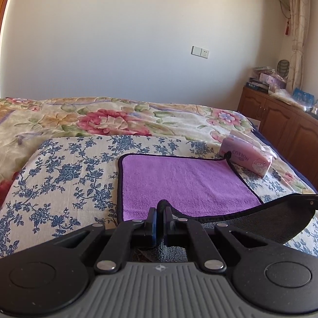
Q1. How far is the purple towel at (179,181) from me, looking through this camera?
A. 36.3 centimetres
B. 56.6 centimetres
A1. A

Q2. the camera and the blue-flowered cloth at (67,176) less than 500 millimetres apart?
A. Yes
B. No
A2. A

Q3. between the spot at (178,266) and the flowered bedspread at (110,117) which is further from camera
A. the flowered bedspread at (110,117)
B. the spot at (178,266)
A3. A

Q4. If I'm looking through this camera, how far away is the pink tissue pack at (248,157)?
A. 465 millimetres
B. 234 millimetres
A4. A

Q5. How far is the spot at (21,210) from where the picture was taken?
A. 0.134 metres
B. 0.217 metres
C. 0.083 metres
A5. B

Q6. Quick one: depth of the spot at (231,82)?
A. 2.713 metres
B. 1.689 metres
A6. B

